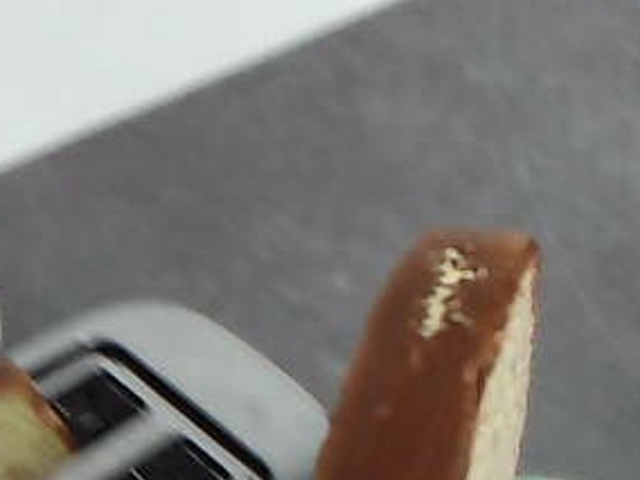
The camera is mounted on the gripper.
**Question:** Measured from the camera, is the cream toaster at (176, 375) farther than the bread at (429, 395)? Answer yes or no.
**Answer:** yes

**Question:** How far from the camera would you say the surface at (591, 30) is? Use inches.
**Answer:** Seen from the camera, the surface at (591, 30) lies at a depth of 40.7 inches.

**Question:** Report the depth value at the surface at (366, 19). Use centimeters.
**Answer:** The range from the camera to the surface at (366, 19) is 103.9 centimeters.

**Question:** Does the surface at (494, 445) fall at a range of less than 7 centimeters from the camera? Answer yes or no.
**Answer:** no

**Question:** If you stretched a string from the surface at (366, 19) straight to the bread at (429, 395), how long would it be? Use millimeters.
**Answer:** Measured in 3D, the distance from the surface at (366, 19) to the bread at (429, 395) is 963 millimeters.

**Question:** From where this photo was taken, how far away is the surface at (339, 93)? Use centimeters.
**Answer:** Relative to the camera, the surface at (339, 93) sits at a depth of 93.7 centimeters.

